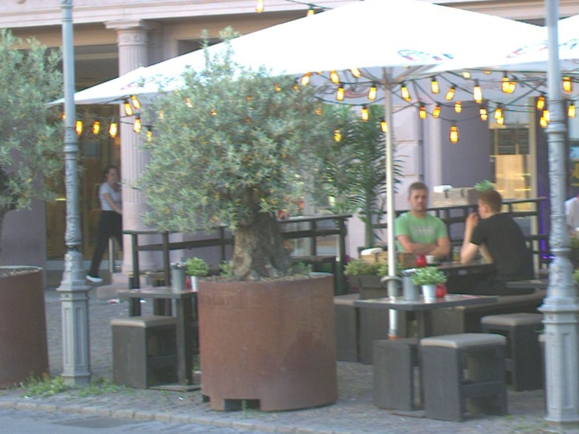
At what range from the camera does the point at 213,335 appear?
16.7m

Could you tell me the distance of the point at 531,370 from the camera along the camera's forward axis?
1393 cm

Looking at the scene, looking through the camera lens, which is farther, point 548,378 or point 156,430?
point 548,378

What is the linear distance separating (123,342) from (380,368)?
361 cm

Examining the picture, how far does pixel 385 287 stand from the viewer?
1592 centimetres

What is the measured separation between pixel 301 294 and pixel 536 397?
1799 mm

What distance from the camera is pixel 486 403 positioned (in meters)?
13.2

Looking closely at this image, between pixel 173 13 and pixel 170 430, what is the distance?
11083 mm

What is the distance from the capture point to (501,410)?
12591 millimetres

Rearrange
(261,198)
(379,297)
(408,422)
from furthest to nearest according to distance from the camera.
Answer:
1. (379,297)
2. (261,198)
3. (408,422)

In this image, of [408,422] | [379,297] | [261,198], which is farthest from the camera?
[379,297]

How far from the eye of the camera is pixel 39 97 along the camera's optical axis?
1542cm

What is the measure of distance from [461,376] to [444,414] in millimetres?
359

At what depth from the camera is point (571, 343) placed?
11.7 metres

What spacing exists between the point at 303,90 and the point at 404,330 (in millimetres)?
3127

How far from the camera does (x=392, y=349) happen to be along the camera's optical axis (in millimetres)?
16066

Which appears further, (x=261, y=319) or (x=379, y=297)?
(x=379, y=297)

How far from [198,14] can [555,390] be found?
10348 mm

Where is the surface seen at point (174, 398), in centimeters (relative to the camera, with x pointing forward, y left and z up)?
(1423, 83, -131)

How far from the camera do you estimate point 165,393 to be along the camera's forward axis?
14594 mm

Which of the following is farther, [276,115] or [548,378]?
[548,378]

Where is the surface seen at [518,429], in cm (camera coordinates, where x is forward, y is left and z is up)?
(1183, -138, -128)

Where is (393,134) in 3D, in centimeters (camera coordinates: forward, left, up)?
(1840, -98, 77)
